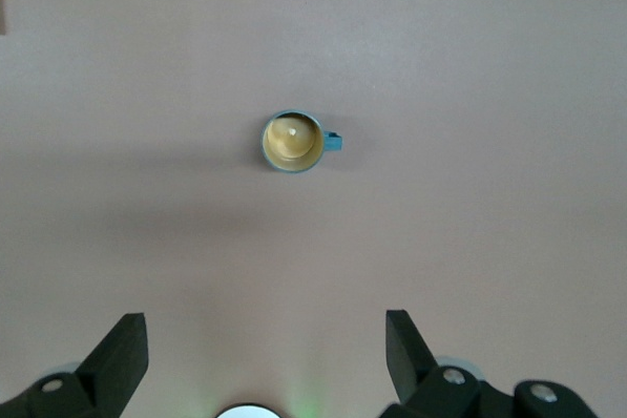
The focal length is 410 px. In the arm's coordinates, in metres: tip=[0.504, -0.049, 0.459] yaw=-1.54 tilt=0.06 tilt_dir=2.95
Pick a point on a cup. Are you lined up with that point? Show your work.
Cup: pixel (294, 140)
Going straight down, the gripper lands at: (287, 158)
Offset right in the picture ≈ 0.011 m
Offset up in the picture ≈ 0.027 m
Picture right, in the arm's axes = (cos(yaw), sin(yaw)) = (cos(-1.54), sin(-1.54)) = (0.031, -1.000)
Picture up, in the arm's axes = (-sin(yaw), cos(yaw)) = (1.000, 0.031)
Move = offset right × picture right + offset up × picture up = 0.011 × (0.031, -1.000) + 0.027 × (1.000, 0.031) = (0.027, -0.010) m
Target = tip + move = (0.504, -0.049) + (0.027, -0.010) = (0.531, -0.059) m
Length of the move = √(0.027² + (-0.010)²) = 0.029 m
Lined up (within 0.02 m)? 0.029 ≥ 0.02, so no
